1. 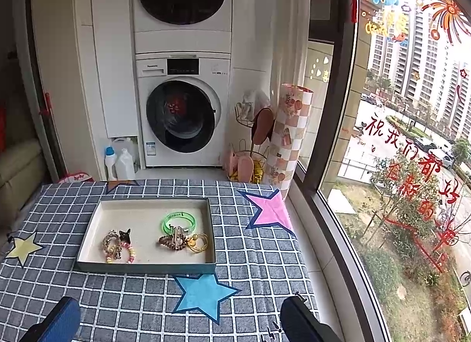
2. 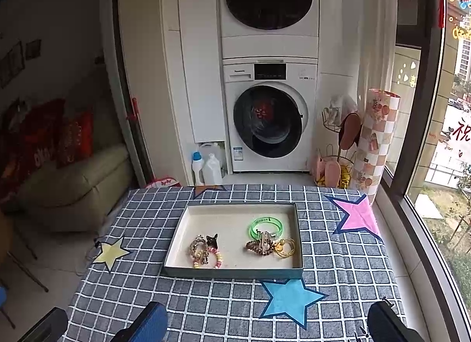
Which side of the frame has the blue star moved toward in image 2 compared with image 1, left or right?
Right
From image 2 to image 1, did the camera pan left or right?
Right
